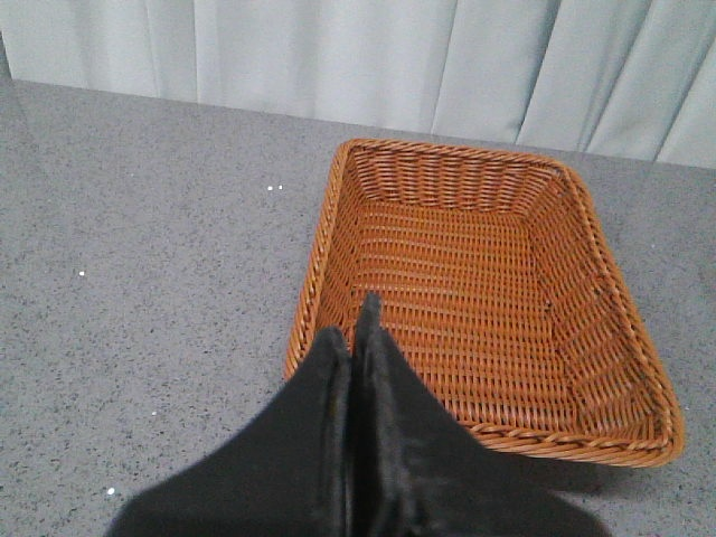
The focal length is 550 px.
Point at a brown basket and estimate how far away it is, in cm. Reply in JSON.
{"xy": [483, 252], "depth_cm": 53.1}
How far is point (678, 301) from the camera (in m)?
0.521
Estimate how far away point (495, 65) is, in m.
0.677
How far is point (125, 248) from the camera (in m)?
0.505
